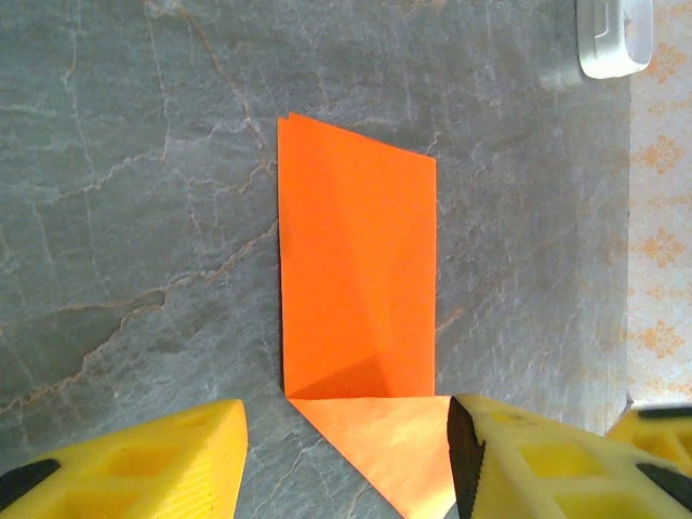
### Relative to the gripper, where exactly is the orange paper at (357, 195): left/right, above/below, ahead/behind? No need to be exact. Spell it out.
Right by zero centimetres, up by two centimetres, forward by ten centimetres

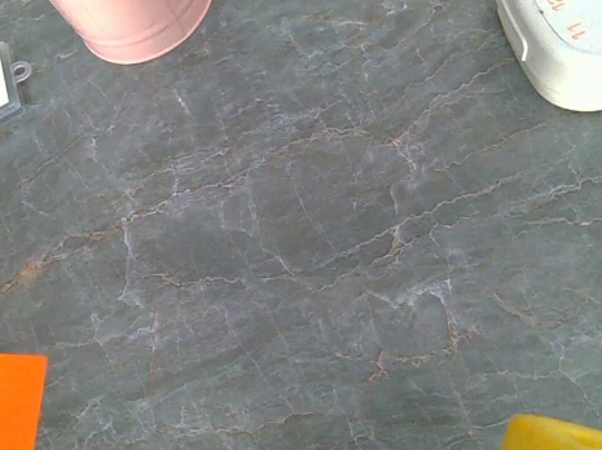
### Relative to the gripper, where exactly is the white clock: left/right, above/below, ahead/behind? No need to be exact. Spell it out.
Right by thirteen centimetres, up by seven centimetres, forward by sixteen centimetres

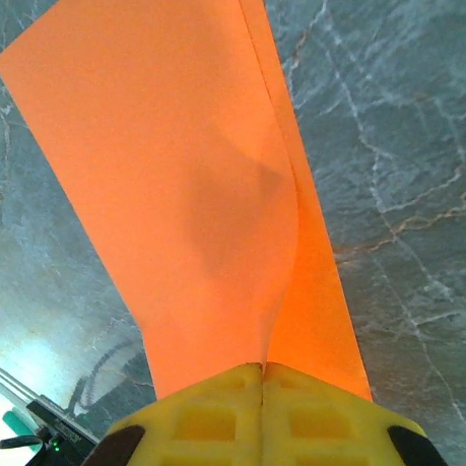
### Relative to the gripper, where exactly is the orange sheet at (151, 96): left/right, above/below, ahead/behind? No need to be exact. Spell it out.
Left by three centimetres, up by six centimetres, forward by three centimetres

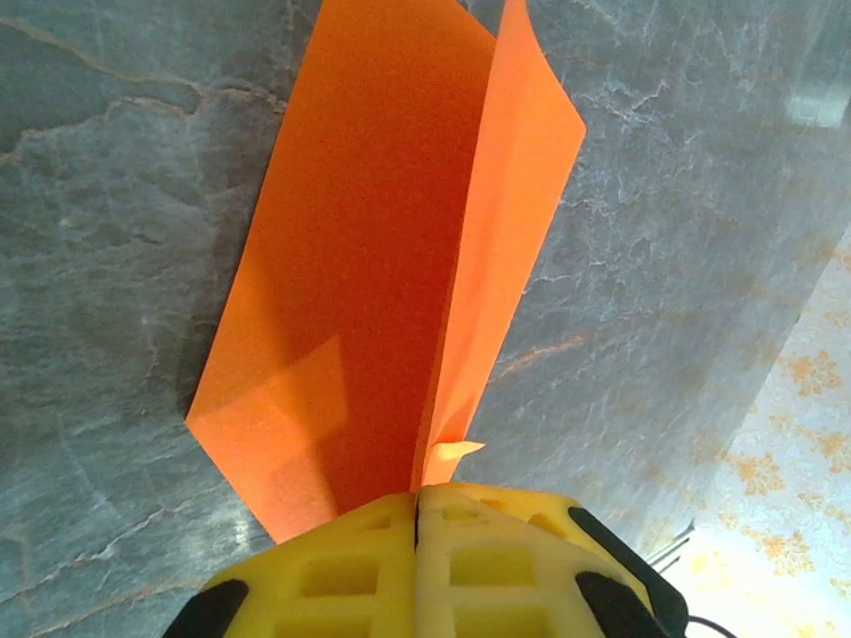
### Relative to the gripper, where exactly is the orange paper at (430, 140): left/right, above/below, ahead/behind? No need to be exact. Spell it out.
Right by zero centimetres, up by six centimetres, forward by five centimetres

